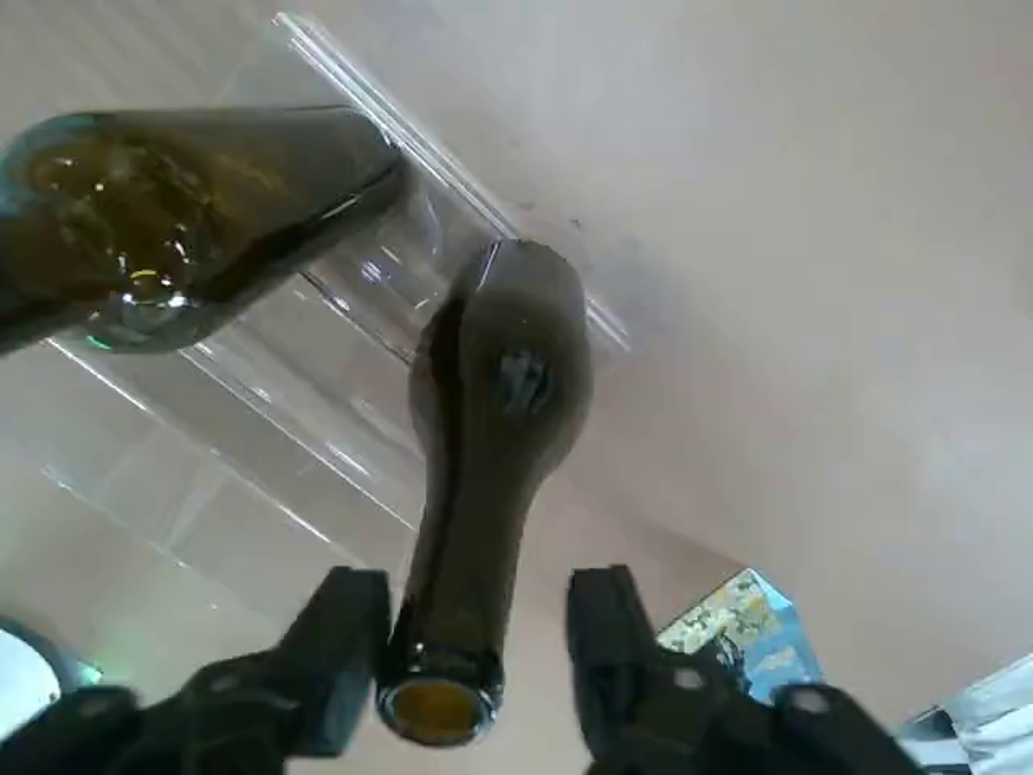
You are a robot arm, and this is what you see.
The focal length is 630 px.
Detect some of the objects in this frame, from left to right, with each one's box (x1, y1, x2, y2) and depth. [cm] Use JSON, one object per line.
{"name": "dark glass bottle", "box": [0, 107, 404, 354], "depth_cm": 16.5}
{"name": "clear plastic tray", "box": [63, 15, 628, 528], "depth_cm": 45.2}

